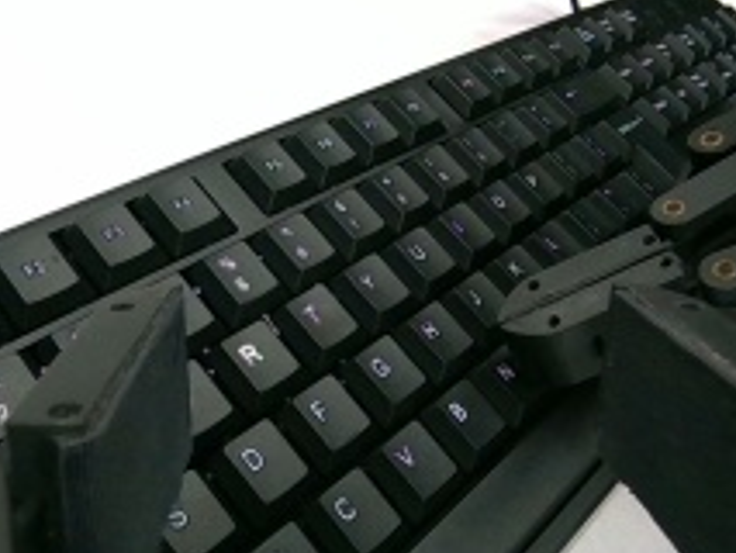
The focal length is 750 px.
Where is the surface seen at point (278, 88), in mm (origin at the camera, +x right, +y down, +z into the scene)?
(-30, -63, 249)

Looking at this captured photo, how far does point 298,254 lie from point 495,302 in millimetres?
54

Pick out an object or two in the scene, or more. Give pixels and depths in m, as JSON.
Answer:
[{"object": "keyboard", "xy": [329, 216], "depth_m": 0.191}]

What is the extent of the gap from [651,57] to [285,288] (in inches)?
8.22

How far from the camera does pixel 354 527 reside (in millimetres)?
147

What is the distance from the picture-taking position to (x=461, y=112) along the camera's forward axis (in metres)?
0.243

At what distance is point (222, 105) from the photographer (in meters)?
0.234

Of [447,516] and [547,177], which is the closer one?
[447,516]

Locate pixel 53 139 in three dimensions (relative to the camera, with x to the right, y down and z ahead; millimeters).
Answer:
(-86, -37, 201)

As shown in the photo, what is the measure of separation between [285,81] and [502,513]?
158 mm

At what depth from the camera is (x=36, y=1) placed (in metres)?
0.231

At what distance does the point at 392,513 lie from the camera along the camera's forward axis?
0.499ft

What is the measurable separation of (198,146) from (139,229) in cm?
6.1

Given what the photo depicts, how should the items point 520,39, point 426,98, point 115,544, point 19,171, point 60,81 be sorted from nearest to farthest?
1. point 115,544
2. point 19,171
3. point 60,81
4. point 426,98
5. point 520,39

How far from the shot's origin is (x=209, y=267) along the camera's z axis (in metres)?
0.168

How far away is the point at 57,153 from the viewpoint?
199 mm

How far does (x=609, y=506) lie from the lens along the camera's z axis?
0.649 ft

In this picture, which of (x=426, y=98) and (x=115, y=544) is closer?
(x=115, y=544)
